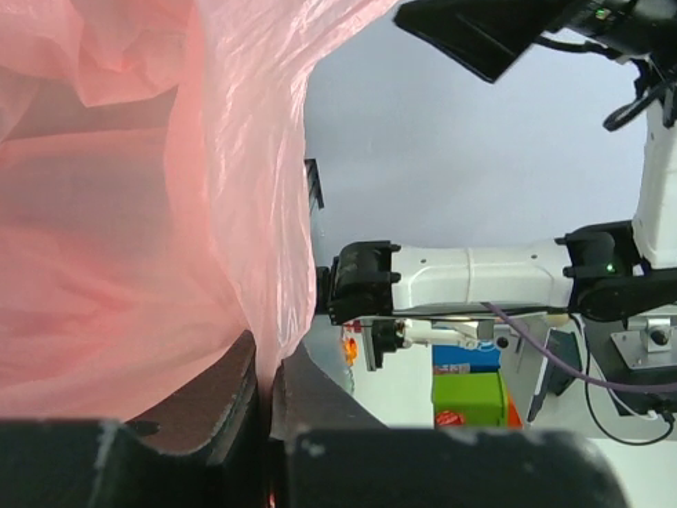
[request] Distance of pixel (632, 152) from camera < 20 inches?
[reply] no
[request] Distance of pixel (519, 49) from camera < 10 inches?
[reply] no
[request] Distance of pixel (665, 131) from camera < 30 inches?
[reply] yes
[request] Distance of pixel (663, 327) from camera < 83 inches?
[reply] yes
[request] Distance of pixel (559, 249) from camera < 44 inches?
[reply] yes
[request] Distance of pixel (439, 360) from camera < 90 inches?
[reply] no
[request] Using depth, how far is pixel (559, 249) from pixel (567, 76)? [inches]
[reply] 12.7 inches
